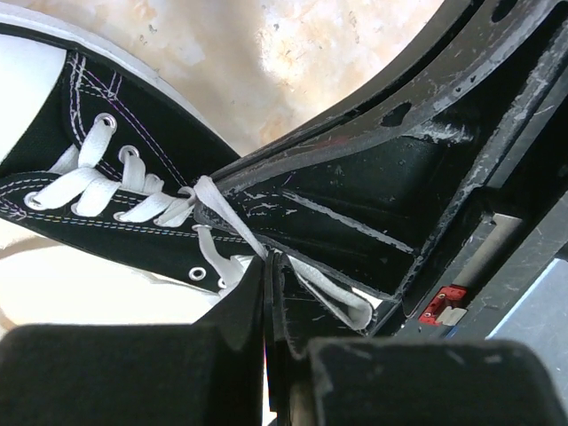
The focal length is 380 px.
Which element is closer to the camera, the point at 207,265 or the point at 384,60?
the point at 207,265

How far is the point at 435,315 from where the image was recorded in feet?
0.414

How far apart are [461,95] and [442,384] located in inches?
3.13

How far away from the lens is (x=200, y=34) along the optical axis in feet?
0.638

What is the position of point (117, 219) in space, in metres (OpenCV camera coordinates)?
(-0.073, 0.003, 0.165)

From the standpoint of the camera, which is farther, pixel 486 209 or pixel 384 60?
pixel 384 60

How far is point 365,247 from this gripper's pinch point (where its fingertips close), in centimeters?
3.6

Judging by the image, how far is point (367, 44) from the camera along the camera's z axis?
24.1 cm

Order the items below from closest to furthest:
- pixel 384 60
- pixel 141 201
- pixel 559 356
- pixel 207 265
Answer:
pixel 141 201 → pixel 207 265 → pixel 384 60 → pixel 559 356

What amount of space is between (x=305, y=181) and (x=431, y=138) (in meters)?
0.041

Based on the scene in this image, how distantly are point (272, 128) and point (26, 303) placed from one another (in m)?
0.167

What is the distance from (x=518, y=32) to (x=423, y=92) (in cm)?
2.4

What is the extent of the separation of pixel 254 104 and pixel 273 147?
9.6 centimetres

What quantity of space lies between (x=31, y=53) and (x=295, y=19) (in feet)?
0.443

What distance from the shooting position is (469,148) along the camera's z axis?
103 mm

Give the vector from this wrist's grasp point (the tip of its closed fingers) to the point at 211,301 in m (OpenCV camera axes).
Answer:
(-0.043, 0.038, 0.101)

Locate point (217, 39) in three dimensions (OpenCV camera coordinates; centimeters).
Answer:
(-3.5, -9.1, 19.9)

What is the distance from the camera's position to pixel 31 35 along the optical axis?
137mm

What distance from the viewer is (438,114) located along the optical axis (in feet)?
0.324

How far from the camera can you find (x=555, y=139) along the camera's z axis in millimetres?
97

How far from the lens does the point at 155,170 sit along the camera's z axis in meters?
0.178

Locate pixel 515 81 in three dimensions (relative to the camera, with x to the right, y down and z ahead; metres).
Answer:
(0.053, -0.030, 0.090)

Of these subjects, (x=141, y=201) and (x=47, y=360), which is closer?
(x=47, y=360)

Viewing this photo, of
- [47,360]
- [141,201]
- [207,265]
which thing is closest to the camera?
[47,360]

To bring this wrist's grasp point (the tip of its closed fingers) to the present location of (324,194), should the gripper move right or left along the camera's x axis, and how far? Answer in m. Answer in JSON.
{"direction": "right", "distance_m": 0.018}

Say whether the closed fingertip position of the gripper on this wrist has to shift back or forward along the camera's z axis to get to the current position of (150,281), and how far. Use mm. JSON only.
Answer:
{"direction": "forward", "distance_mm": 77}

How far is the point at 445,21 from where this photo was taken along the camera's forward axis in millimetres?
112
